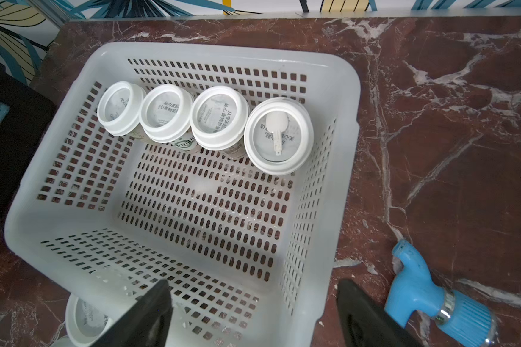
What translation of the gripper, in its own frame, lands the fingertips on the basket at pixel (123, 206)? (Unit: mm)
left: 209 millimetres, down: 97 millimetres and forward: 203 millimetres
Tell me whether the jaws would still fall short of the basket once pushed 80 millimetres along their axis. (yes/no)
yes
